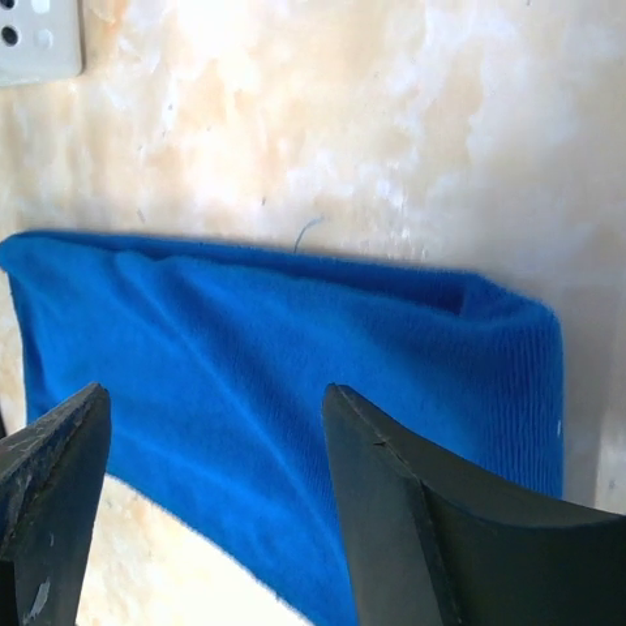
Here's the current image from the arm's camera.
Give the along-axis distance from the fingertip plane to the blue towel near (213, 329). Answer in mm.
65 mm
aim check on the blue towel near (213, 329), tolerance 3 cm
no
